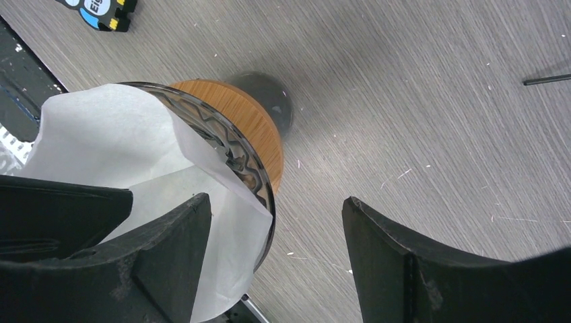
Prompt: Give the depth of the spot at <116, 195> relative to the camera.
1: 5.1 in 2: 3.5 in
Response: 1: 5.1 in

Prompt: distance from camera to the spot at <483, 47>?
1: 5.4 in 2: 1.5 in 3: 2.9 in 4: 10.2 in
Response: 4: 10.2 in

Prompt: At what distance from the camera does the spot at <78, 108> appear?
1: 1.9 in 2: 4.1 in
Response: 2: 4.1 in

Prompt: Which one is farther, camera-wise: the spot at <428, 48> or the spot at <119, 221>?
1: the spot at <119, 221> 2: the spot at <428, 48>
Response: 2: the spot at <428, 48>

